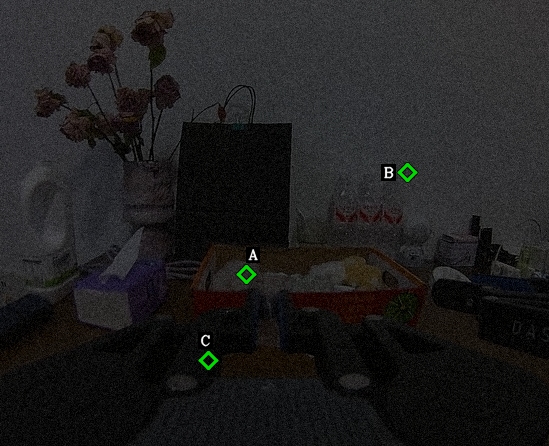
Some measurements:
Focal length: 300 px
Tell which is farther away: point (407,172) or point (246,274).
Looks like point (407,172).
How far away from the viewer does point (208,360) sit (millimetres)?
Somewhere near 67 mm.
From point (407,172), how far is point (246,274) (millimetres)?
Just about 514 mm.
